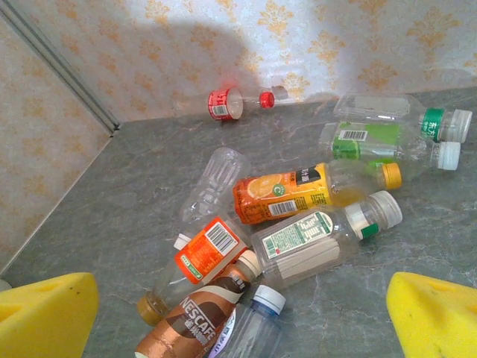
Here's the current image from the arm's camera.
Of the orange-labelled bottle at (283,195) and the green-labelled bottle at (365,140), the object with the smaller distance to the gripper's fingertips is the orange-labelled bottle.
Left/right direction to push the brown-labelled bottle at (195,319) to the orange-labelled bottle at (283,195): right.
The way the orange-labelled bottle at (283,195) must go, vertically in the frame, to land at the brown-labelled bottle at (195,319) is down.
